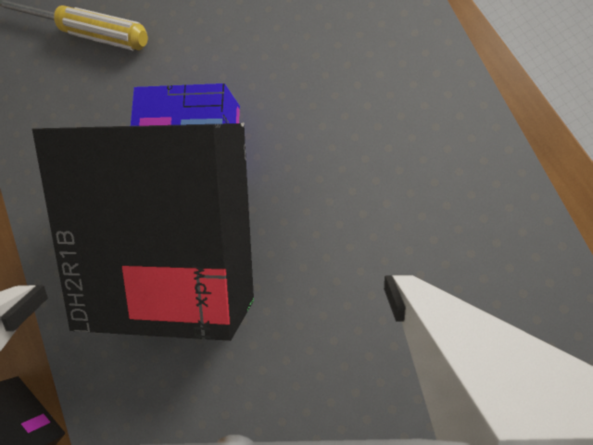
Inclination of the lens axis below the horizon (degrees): 78
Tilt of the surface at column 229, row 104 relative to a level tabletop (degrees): 90
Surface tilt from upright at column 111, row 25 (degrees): 83
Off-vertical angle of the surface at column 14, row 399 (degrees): 0
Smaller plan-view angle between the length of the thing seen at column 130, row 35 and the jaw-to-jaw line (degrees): 20
